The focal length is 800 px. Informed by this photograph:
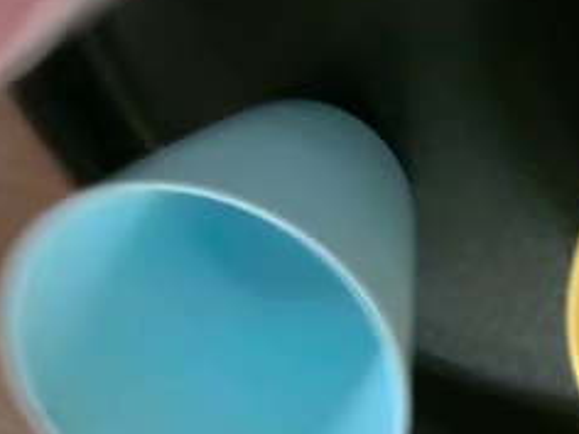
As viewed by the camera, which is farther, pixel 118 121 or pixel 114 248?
pixel 118 121

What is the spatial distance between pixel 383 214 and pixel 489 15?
5.8 cm

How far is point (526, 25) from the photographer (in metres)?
0.182

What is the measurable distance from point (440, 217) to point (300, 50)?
0.185ft

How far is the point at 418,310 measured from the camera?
0.725ft

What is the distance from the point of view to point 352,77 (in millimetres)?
199

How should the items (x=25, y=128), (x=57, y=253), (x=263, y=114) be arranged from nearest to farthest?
(x=57, y=253)
(x=263, y=114)
(x=25, y=128)

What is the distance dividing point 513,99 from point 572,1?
0.026 metres

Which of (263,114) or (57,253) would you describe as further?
(263,114)

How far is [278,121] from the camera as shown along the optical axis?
0.177 meters

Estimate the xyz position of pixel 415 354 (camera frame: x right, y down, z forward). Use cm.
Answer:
(3.6, 3.9, 22.7)

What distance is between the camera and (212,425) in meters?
0.171

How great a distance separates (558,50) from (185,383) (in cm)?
11.3

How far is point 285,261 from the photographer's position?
0.206 metres

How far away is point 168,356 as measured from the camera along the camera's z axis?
0.579 feet

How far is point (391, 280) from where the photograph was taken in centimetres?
14.1

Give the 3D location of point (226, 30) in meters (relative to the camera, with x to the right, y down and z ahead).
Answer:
(-0.016, -0.047, 0.202)

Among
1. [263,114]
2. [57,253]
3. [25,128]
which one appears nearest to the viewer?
[57,253]

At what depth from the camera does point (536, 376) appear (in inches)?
8.62

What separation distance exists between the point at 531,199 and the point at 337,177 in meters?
0.069

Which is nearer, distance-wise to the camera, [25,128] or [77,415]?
[77,415]

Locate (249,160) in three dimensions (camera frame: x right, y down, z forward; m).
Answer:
(-0.007, -0.010, 0.143)

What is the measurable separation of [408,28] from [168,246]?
77 mm
